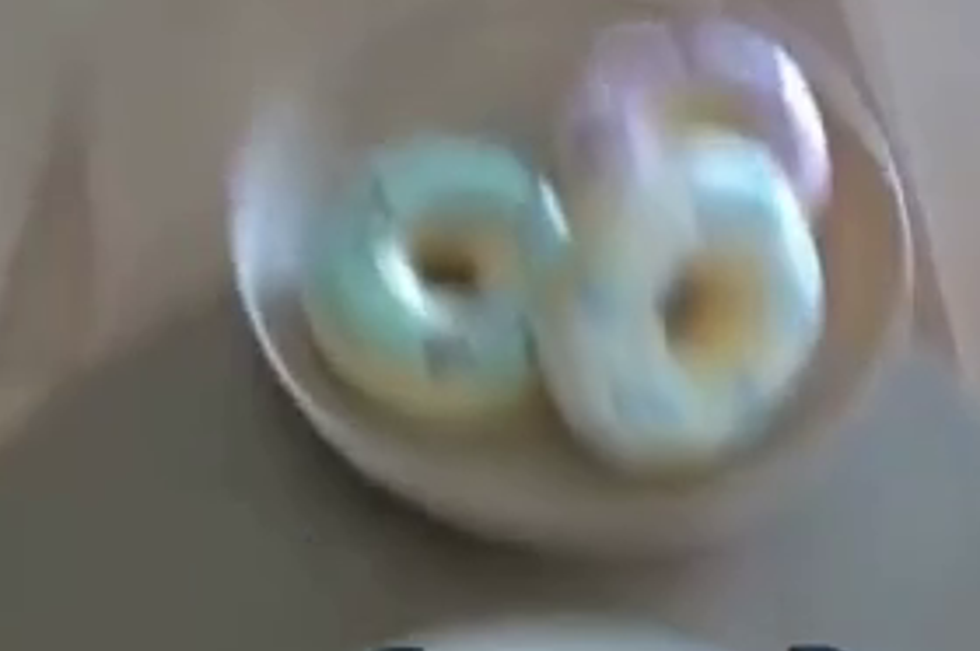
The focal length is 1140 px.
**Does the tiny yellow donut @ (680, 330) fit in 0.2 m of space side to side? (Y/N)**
Y

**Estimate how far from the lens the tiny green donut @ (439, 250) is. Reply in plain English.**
Looks like 0.326 m.

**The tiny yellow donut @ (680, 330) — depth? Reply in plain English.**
Its depth is about 0.302 m.

